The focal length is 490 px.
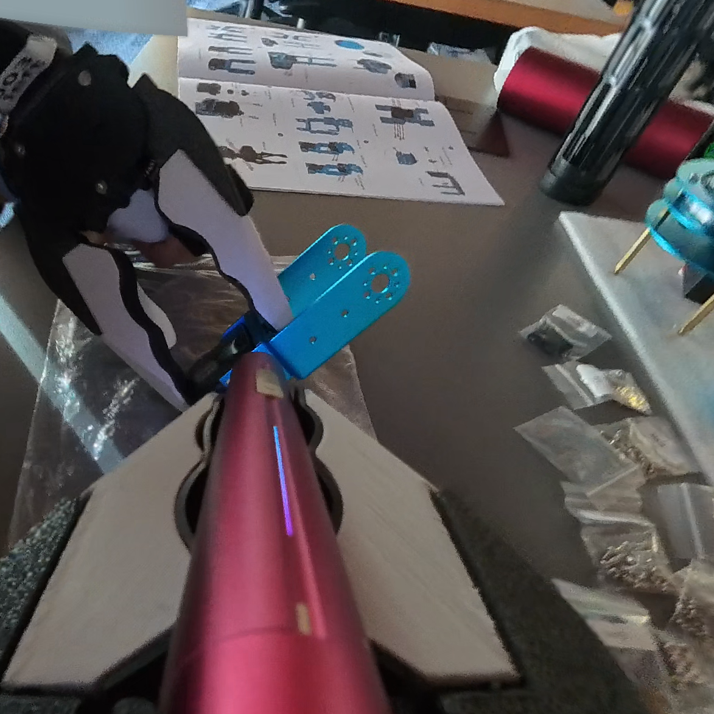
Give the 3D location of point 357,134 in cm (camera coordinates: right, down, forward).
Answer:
(-0.9, -20.8, 53.7)

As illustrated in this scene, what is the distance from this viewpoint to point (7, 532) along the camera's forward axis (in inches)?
6.84

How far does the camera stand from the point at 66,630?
0.056m

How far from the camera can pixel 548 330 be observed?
37.0cm

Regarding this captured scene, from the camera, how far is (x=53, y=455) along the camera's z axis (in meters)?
0.205

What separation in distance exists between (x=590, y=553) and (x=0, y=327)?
13.11 inches

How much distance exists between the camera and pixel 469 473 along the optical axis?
0.875 feet

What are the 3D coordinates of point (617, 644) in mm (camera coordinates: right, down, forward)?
(107, 123, 210)

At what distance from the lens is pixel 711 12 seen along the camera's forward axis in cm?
45.1

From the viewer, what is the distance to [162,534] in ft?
0.247

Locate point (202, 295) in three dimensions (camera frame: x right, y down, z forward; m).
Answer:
(-0.102, -0.037, 0.314)

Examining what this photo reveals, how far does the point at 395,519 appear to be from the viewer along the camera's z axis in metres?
0.086

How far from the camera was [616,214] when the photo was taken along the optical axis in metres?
0.537
